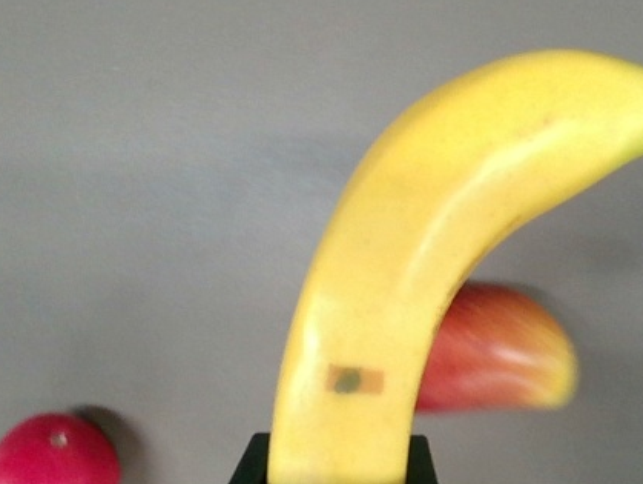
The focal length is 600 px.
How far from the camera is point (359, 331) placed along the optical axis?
128 millimetres

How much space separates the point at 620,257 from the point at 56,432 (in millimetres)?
326

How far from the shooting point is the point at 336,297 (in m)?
0.13

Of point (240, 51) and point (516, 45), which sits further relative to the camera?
point (240, 51)

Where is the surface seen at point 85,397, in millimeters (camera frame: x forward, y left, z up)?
(389, 149, -99)

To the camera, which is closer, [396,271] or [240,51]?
[396,271]

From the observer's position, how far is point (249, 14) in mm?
346

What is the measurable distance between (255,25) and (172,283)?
0.519 ft

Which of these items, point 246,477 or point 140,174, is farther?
point 140,174

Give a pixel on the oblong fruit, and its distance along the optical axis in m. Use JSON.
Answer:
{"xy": [508, 349], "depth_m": 0.268}

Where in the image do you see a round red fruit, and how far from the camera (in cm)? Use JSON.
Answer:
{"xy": [42, 481], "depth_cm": 33.1}

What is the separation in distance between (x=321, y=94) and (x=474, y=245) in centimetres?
22.5

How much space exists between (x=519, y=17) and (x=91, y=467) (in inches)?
13.41

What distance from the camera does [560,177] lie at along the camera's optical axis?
5.04 inches

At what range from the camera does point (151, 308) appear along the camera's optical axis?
0.37 metres

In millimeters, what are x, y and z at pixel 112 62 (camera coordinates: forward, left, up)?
(371, 124, 107)

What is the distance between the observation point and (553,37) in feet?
0.99

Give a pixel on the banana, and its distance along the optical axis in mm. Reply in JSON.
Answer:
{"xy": [462, 242], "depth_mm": 128}

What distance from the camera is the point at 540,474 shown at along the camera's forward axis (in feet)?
1.03

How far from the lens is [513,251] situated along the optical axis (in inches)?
12.27
